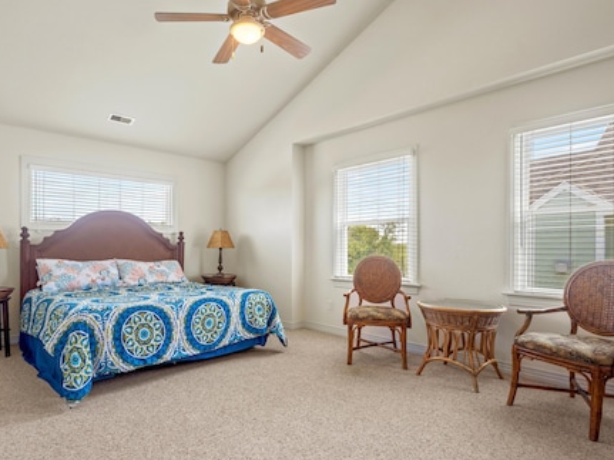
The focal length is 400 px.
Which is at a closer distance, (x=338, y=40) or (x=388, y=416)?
(x=388, y=416)

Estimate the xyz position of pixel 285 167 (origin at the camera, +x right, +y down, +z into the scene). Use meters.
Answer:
(-0.31, -0.81, 5.30)

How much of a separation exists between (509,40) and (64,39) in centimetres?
379

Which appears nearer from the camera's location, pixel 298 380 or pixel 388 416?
pixel 388 416

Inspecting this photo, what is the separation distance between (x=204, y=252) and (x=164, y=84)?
247cm

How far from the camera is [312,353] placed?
157 inches

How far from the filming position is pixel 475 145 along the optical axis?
3.92 m

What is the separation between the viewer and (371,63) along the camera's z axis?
4.50 metres

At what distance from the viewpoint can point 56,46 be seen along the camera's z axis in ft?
11.4

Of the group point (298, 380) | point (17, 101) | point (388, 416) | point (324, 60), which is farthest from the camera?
point (324, 60)

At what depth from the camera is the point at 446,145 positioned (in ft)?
13.4

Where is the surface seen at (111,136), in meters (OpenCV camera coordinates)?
(-2.47, -1.17, 4.86)

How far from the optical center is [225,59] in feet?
10.9

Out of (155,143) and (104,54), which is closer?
(104,54)

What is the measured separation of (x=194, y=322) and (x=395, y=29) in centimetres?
354

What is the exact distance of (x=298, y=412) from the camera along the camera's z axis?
2.55 meters

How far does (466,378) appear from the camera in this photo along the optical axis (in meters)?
3.39

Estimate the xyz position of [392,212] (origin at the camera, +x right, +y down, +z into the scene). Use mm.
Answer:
(915, -171, 4552)

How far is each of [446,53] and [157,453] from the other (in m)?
4.02

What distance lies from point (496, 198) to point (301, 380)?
2.35 meters

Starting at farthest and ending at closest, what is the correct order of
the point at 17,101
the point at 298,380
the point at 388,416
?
the point at 17,101 > the point at 298,380 > the point at 388,416

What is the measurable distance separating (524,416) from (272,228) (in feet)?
11.7

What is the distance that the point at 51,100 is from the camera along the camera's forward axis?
4021 mm
